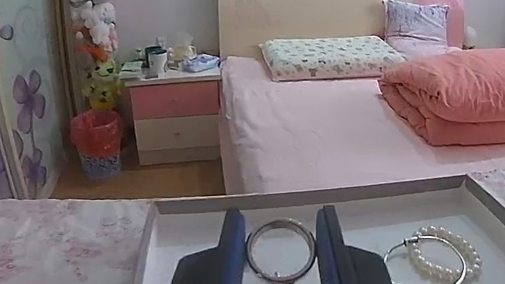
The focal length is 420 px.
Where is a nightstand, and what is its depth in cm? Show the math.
Position in the image: (175, 106)
Endpoints: (172, 70), (179, 162)
Apparent span = sqrt((179 - 172)^2 + (162 - 70)^2) = 92 px
Real span ≈ 46.5 cm
Depth = focal length * real span / apparent span = 420 * 46.5 / 92 = 212.3 cm
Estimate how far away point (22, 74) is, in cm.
153.8
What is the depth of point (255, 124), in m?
1.416
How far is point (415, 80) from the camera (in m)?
1.385
